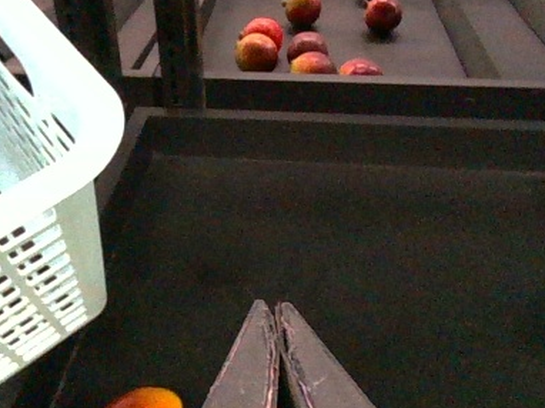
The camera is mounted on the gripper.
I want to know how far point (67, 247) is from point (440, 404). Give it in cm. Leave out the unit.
41.4

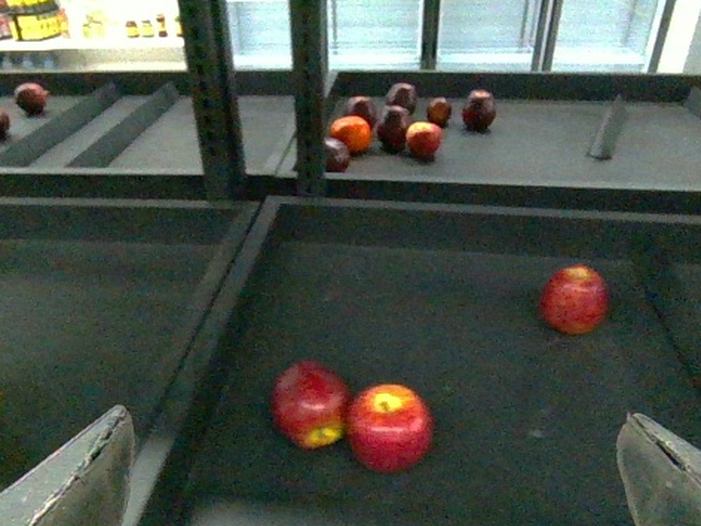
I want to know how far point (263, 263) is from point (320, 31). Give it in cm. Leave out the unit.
34.5

